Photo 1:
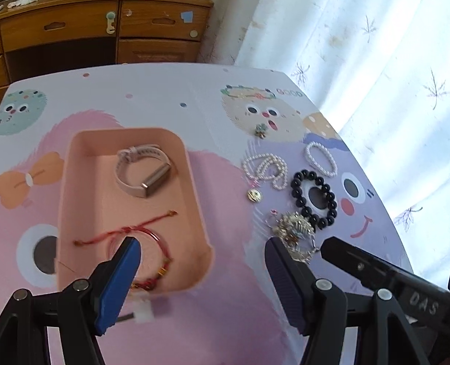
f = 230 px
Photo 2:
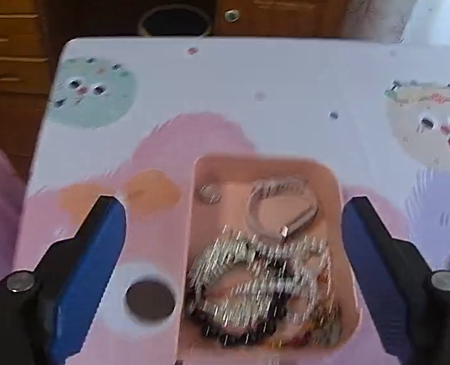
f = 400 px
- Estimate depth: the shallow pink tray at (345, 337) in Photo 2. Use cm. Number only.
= 27.6
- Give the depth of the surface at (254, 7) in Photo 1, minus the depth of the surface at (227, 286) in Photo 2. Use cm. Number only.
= 15.4
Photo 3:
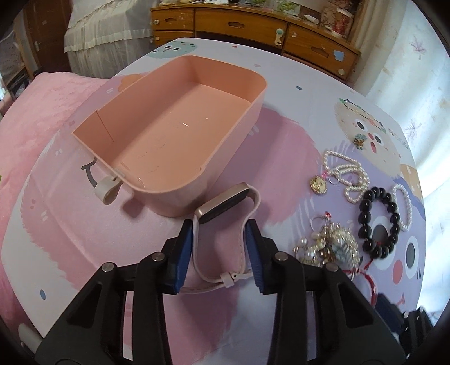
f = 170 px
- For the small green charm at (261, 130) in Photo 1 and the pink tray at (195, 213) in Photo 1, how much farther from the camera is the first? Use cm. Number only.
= 14.6
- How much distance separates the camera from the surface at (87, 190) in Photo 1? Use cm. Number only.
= 21.7
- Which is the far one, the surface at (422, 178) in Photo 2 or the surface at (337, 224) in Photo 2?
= surface at (422, 178) in Photo 2
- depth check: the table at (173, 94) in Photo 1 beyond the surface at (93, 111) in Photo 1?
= Yes
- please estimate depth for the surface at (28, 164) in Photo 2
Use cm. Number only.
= 110.8
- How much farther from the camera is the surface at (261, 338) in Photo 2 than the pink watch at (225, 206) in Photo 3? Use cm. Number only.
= 17.3
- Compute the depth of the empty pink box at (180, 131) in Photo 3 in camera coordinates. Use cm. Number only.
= 17.8
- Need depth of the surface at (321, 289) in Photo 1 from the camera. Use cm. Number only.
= 7.2
